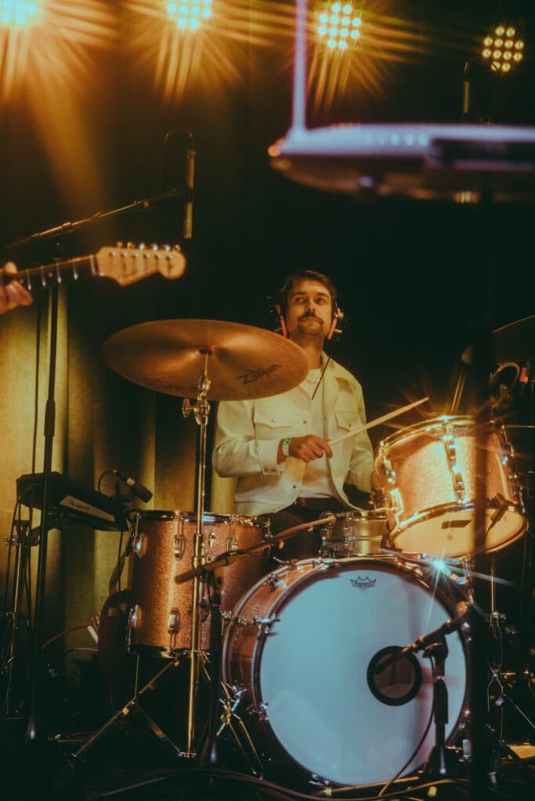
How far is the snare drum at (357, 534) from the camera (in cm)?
315.4
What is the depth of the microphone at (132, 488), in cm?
356.4
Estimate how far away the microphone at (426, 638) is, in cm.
259.6
